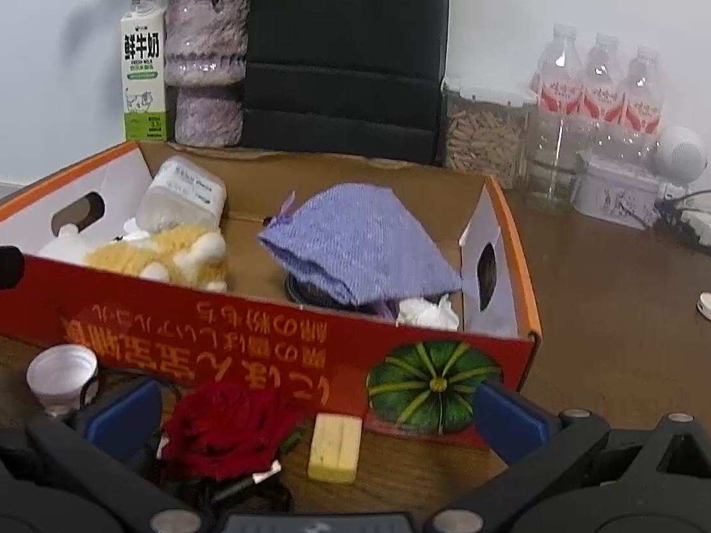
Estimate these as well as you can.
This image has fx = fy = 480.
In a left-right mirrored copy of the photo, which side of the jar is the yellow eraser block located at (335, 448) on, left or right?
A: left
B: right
B
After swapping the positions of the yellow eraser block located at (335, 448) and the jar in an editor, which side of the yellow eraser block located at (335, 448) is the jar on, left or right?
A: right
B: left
B
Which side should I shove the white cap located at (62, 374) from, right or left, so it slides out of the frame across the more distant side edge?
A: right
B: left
B
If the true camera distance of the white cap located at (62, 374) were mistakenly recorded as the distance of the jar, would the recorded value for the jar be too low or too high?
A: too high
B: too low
B
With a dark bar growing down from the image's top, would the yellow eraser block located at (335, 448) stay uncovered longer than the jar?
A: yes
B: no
A
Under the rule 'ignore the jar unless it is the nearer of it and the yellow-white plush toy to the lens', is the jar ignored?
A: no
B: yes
B
